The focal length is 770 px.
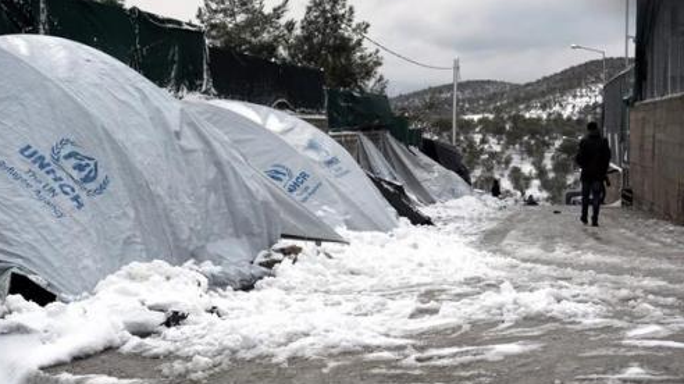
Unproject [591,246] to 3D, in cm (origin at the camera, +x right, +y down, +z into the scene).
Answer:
(330, 73, 1028)

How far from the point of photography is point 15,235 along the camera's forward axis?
512cm

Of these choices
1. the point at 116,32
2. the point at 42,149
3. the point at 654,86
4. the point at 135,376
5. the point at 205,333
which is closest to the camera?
the point at 135,376

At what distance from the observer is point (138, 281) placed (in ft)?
18.0

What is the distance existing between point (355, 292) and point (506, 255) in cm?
361

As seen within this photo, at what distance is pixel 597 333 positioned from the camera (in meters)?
4.76

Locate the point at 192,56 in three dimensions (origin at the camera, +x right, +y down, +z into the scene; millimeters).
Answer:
(-2267, -2056, 11533)

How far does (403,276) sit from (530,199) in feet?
107

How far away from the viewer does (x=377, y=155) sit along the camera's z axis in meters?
20.0

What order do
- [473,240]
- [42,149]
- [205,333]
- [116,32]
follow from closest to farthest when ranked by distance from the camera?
[205,333]
[42,149]
[116,32]
[473,240]

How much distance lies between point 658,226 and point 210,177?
10341 millimetres

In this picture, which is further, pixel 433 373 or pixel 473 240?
pixel 473 240

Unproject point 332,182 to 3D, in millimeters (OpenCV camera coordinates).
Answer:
(-126, -125, 10549)

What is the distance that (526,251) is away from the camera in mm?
9849

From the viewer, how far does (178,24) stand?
1137 cm

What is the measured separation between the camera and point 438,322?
5.16 m

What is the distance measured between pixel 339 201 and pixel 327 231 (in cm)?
179

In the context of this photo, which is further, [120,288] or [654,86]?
[654,86]

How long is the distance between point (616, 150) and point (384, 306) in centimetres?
2495

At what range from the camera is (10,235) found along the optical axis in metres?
5.10

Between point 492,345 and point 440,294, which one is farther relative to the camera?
point 440,294

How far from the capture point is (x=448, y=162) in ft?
96.1

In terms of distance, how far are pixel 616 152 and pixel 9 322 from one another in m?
27.1
